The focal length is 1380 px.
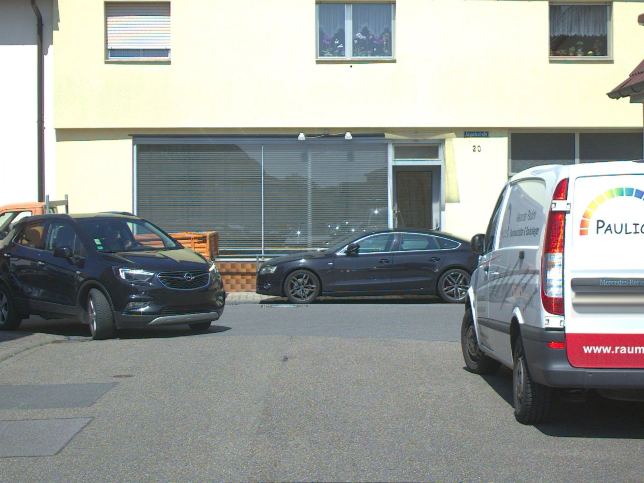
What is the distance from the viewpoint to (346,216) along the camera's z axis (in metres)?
28.1

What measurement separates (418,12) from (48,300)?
1181cm

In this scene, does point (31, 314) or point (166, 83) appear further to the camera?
point (166, 83)

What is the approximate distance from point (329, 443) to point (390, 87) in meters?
19.1

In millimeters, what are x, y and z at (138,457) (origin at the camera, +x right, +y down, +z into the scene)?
(-1153, 1347, 8668)

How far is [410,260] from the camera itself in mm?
25075

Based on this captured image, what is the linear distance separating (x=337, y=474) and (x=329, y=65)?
20.3m

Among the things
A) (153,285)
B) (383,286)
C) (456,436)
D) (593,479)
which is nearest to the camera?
(593,479)

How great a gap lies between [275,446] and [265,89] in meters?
19.3

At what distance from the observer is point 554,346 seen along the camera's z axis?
9.05 metres

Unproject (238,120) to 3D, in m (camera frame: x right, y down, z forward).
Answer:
(-1.69, -2.43, 27.81)

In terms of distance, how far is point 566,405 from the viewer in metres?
9.67

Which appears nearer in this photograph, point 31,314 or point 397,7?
point 31,314

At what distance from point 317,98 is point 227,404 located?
17.3m

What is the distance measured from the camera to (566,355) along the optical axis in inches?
358

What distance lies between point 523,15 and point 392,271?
6402 millimetres

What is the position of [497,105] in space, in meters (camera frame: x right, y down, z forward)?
(3.54, -2.73, 27.81)

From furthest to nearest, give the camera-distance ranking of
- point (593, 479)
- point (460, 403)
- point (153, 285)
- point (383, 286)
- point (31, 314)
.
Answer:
point (383, 286), point (31, 314), point (153, 285), point (460, 403), point (593, 479)

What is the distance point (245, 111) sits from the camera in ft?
91.2

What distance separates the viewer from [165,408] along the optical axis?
1089 centimetres

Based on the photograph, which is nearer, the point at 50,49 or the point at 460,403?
the point at 460,403

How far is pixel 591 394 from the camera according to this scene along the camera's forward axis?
31.7ft

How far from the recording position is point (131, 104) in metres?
27.8
